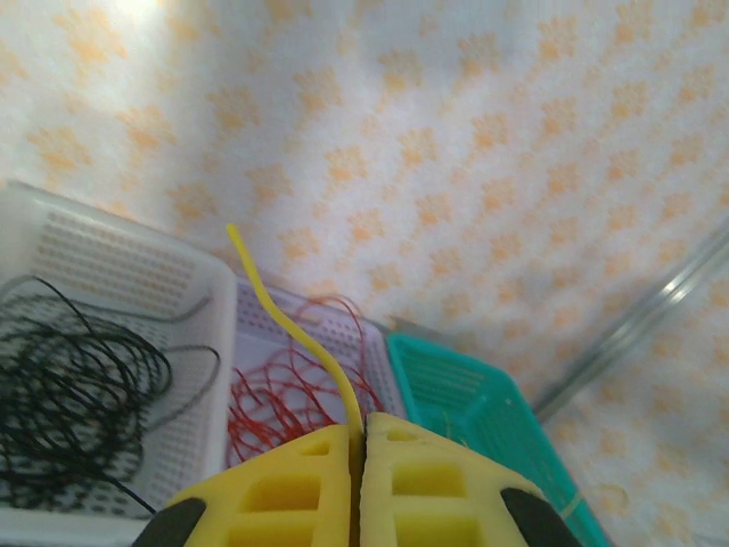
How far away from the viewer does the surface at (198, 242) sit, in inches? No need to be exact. 22
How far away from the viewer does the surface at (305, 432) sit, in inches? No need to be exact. 22
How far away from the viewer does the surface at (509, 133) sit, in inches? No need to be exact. 22
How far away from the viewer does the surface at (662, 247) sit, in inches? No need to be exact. 29
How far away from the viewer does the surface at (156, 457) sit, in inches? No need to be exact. 17
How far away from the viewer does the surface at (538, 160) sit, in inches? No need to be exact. 24
